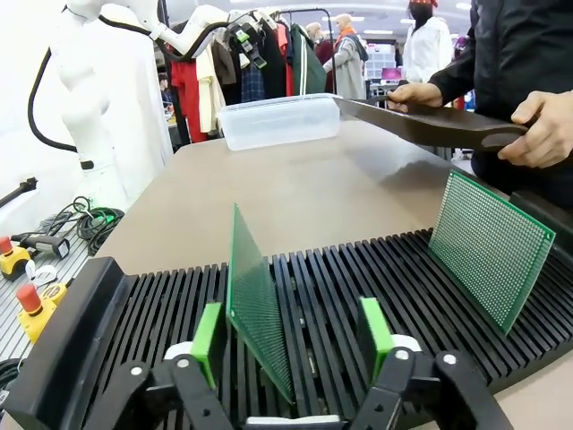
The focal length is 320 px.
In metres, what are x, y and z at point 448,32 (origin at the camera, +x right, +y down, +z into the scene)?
(1.156, -1.365, 1.836)

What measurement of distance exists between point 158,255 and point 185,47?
74.5 cm

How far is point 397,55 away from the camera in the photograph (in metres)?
6.88

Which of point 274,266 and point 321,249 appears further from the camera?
point 321,249

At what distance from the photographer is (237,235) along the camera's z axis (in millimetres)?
198

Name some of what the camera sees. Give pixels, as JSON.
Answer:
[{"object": "green PCB", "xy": [255, 300]}]

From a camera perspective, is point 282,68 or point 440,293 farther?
point 282,68

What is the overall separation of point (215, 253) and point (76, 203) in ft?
2.21

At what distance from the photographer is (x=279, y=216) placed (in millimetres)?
406

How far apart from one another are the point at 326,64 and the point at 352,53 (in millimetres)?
283

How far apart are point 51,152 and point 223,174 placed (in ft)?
4.63

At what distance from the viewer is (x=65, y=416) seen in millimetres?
139

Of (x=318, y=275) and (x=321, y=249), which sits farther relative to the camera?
(x=321, y=249)

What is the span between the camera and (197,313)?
23.2cm

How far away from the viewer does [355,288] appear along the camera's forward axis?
0.786ft

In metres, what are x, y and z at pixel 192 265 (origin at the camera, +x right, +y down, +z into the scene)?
(-0.097, 0.043, 0.318)

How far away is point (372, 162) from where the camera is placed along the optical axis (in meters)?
0.58

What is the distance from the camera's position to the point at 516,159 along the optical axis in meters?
0.32
